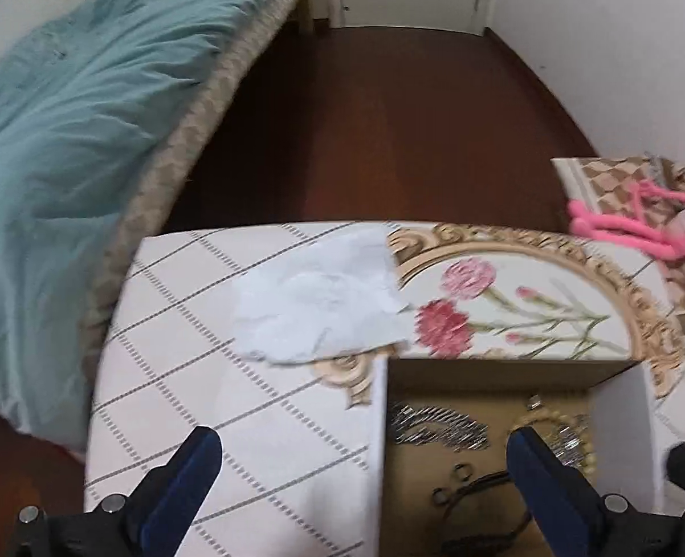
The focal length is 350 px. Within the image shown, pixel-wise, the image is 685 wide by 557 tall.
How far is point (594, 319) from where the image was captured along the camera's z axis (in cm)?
24.8

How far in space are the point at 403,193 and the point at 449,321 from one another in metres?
0.745

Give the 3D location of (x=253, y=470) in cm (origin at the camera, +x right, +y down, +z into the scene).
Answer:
(-6.2, 12.7, 20.5)

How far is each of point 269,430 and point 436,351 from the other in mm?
132

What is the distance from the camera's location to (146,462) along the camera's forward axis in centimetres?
20.7

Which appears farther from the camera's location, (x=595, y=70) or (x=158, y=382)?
(x=595, y=70)

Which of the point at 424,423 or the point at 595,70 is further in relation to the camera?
the point at 595,70

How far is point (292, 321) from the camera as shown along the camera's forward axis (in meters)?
0.255

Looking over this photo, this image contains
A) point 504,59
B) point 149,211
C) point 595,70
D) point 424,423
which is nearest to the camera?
point 424,423

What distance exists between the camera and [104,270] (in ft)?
1.000

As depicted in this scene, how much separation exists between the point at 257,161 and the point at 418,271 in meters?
0.915

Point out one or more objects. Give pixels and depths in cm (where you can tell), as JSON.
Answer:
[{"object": "gold bead necklace", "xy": [571, 436]}, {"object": "pink plush toy", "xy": [656, 220]}, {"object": "open cardboard box", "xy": [623, 442], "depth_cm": 15.8}, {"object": "table", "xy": [257, 454], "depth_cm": 21.1}, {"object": "teal quilt", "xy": [35, 169]}]

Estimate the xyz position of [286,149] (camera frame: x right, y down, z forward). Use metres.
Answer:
(-0.181, -0.422, 1.072)

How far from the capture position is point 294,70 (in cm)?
140.7

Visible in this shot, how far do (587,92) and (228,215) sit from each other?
131.4 centimetres

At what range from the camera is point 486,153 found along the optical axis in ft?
3.405

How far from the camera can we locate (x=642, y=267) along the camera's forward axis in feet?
0.901

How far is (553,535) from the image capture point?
0.060m
